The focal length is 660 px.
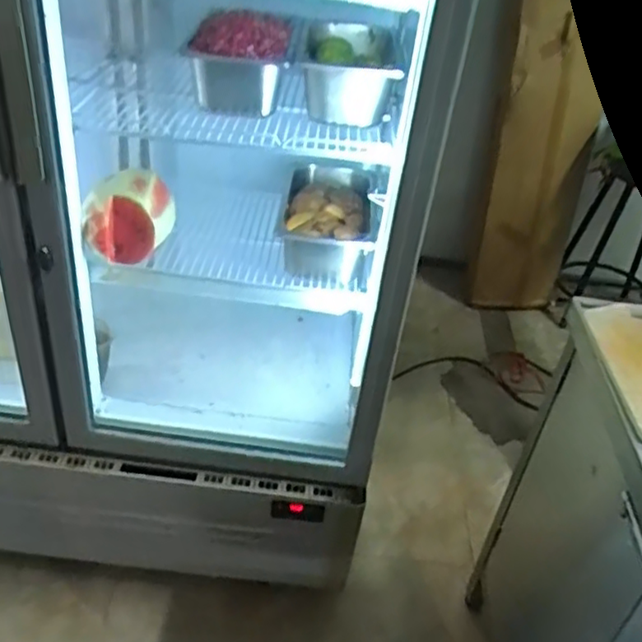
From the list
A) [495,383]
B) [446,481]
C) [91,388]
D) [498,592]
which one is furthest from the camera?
[495,383]

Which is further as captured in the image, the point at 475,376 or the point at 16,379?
the point at 475,376

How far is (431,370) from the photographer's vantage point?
2.07 meters

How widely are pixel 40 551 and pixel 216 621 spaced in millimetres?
387

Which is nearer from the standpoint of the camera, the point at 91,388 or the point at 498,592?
the point at 91,388

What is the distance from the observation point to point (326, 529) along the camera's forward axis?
4.094 ft

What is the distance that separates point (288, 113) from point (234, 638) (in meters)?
1.05

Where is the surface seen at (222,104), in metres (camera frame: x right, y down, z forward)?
(-0.152, -0.334, 1.019)

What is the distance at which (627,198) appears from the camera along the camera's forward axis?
2.12 metres

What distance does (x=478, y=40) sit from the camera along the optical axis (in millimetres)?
1814

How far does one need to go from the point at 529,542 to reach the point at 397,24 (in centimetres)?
96.1

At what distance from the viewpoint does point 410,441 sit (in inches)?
74.07

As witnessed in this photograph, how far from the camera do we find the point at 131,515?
4.107ft

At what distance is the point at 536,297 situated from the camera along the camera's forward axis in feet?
7.85

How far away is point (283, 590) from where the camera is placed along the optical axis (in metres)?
1.41

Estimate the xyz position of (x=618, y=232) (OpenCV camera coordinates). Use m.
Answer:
(0.967, -0.288, 2.148)

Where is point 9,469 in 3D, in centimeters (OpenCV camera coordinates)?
(-56.9, 27.2, 120.8)

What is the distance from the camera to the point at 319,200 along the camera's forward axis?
1215 millimetres

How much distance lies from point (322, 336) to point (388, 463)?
532mm

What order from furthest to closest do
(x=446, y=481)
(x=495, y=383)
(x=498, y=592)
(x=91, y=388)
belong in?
1. (x=495, y=383)
2. (x=446, y=481)
3. (x=498, y=592)
4. (x=91, y=388)

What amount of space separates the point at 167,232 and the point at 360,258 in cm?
32.4

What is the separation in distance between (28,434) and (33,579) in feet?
1.21

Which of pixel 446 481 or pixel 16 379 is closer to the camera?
pixel 16 379
